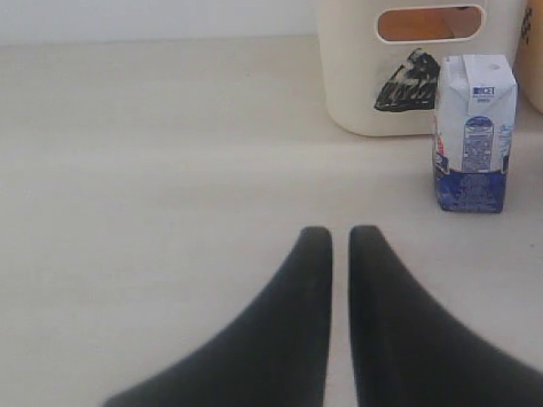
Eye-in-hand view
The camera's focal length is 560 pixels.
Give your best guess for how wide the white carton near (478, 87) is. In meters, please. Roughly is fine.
0.05 m.
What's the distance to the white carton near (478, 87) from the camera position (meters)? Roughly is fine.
0.34 m.
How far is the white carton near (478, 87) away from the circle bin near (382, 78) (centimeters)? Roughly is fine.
11 cm.
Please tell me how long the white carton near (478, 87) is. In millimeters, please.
109 mm.
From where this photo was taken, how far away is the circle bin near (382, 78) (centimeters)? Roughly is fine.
45 cm.
